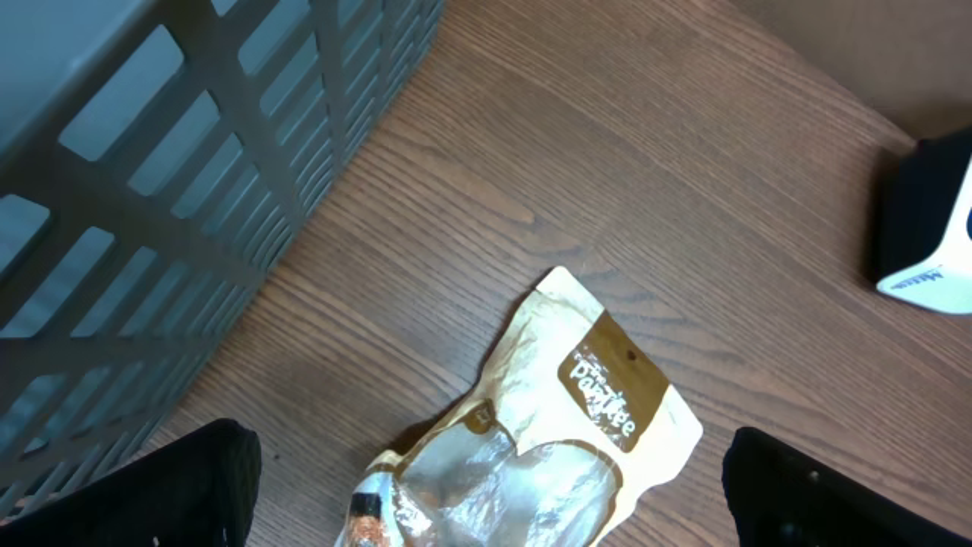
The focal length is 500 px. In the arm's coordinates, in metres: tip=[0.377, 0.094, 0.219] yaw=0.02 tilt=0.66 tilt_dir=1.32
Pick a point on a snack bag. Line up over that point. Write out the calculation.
Snack bag: at (571, 430)
Going straight down, the gripper lands at: (413, 388)
Error right in the picture ~ 0.093 m
Error up in the picture ~ -0.023 m
Picture right, in the arm's axes = (cos(yaw), sin(yaw)) = (cos(0.02), sin(0.02)) = (1.000, 0.020)
Picture up, in the arm's axes = (-sin(yaw), cos(yaw)) = (-0.020, 1.000)
Move = error right * picture right + error up * picture up = 0.093 * (1.000, 0.020) + (-0.023) * (-0.020, 1.000) = (0.093, -0.021) m
Target = tip + move = (0.377, 0.094) + (0.093, -0.021) = (0.470, 0.073) m
Length of the move = sqrt(0.093**2 + (-0.021)**2) = 0.095 m
Lined up already (within 0.02 m)? 0.095 >= 0.02, so no
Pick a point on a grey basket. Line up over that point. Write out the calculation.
Grey basket: at (190, 108)
Going straight down, the gripper lands at: (413, 388)
Error right in the picture ~ -0.064 m
Error up in the picture ~ 0.071 m
Picture right, in the arm's axes = (cos(yaw), sin(yaw)) = (cos(0.02), sin(0.02)) = (1.000, 0.020)
Picture up, in the arm's axes = (-sin(yaw), cos(yaw)) = (-0.020, 1.000)
Move = error right * picture right + error up * picture up = -0.064 * (1.000, 0.020) + 0.071 * (-0.020, 1.000) = (-0.065, 0.070) m
Target = tip + move = (0.377, 0.094) + (-0.065, 0.070) = (0.312, 0.164) m
Length of the move = sqrt((-0.065)**2 + 0.070**2) = 0.096 m
Lined up already (within 0.02 m)? 0.096 >= 0.02, so no
